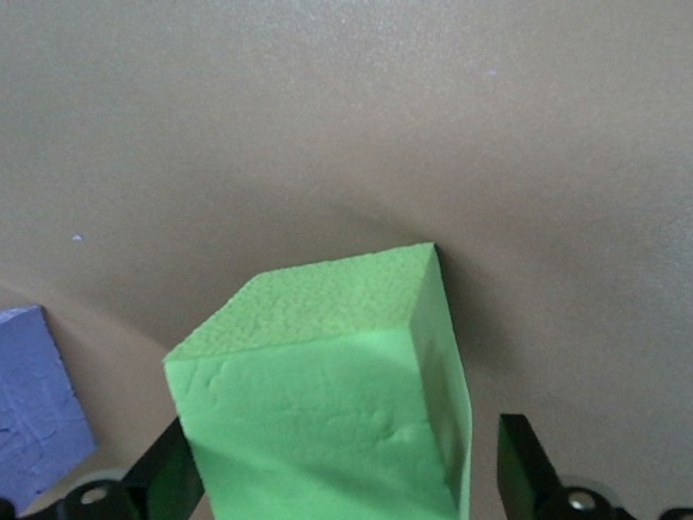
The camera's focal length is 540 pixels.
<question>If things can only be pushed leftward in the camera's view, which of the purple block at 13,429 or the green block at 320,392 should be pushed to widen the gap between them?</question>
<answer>The purple block</answer>
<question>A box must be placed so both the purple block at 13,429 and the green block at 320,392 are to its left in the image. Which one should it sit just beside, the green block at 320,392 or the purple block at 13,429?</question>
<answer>The green block</answer>
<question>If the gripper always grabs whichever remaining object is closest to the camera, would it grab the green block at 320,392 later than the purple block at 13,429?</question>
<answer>No</answer>
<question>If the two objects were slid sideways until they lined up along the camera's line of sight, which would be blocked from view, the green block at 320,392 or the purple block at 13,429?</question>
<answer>The purple block</answer>
